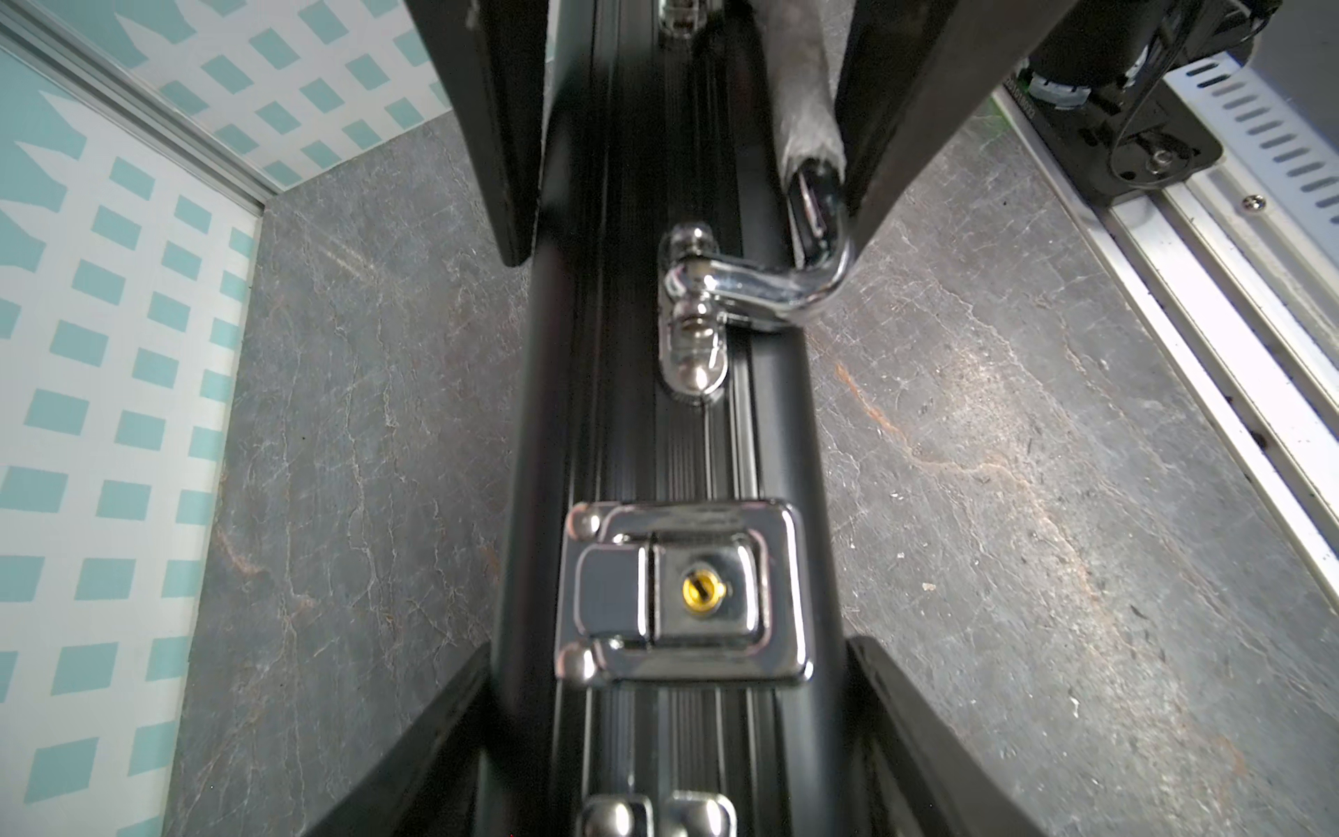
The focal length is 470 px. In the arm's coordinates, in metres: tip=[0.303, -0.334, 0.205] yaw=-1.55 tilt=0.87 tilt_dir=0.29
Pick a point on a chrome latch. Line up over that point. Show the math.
Chrome latch: at (685, 579)
Spot straight below the gripper: (677, 670)
Gap right in the picture: about 0.010 m
Gap up in the picture: about 0.015 m
Picture right, in the arm's axes = (cos(yaw), sin(yaw)) = (cos(-1.55), sin(-1.55)) = (0.021, -1.000)
Picture up, in the arm's axes = (-sin(yaw), cos(yaw)) = (1.000, 0.021)
Move = gap right * picture right + gap up * picture up = 0.010 * (0.021, -1.000) + 0.015 * (1.000, 0.021) = (0.015, -0.010) m
Goal = tip + move = (0.303, -0.334) + (0.015, -0.010) = (0.318, -0.344) m
Length of the move = sqrt(0.015^2 + (-0.010)^2) = 0.018 m
Lined up before moving (within 0.02 m)? 0.018 < 0.02, so yes
